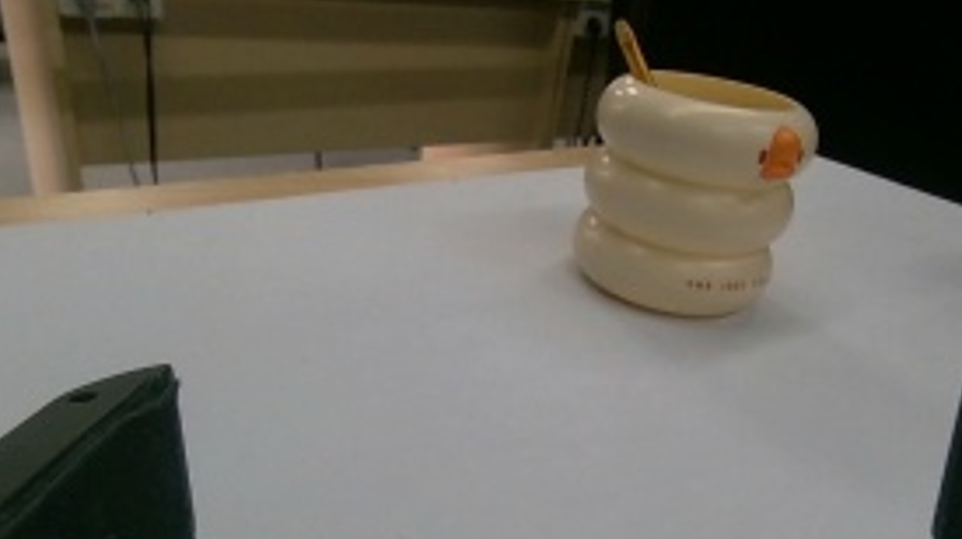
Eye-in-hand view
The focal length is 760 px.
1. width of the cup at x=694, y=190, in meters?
Somewhere near 0.096m.
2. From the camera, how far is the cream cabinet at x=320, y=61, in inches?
Maybe 62.5in.
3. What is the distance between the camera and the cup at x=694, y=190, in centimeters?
33.9cm.
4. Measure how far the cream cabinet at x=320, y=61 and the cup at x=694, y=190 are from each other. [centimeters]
I'd say 144.9cm.
